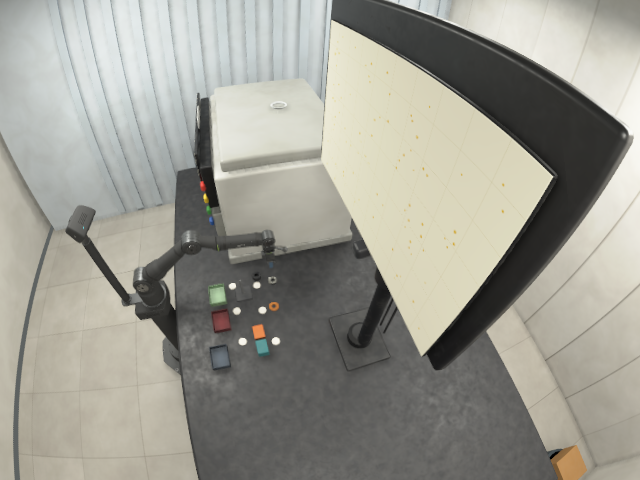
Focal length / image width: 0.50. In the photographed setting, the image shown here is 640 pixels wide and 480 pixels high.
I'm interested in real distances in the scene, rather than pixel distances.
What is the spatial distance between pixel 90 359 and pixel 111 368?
259 mm

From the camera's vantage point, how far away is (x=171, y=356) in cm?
225.3

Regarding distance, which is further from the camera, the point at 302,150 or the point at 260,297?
the point at 260,297

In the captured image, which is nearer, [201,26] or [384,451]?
[384,451]

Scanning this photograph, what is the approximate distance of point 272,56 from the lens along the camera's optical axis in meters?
2.603

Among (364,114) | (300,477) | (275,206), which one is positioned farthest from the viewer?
(275,206)

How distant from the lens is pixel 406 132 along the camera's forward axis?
65.5 cm

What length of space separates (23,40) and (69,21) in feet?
1.697

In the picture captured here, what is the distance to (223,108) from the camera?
6.183 feet

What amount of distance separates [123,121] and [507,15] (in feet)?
12.209

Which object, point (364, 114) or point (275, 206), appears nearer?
point (364, 114)

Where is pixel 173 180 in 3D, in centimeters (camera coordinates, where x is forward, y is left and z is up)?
(323.2, 163.1, 66.2)

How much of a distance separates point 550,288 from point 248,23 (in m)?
3.535

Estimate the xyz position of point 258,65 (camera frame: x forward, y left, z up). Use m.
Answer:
(2.631, 0.578, 1.639)

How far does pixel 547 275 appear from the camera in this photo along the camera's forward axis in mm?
2300

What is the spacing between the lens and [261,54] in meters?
2.557

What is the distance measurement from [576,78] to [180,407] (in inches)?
153.01

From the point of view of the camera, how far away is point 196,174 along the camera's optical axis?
2.618 meters

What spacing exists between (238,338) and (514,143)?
1638mm

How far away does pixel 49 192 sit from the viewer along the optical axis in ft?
8.857

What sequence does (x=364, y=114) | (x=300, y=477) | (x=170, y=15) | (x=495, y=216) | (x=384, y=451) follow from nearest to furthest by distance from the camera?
(x=495, y=216), (x=364, y=114), (x=300, y=477), (x=384, y=451), (x=170, y=15)

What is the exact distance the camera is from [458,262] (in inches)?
22.44

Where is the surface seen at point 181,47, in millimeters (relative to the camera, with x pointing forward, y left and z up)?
(2254, 1222, 1698)
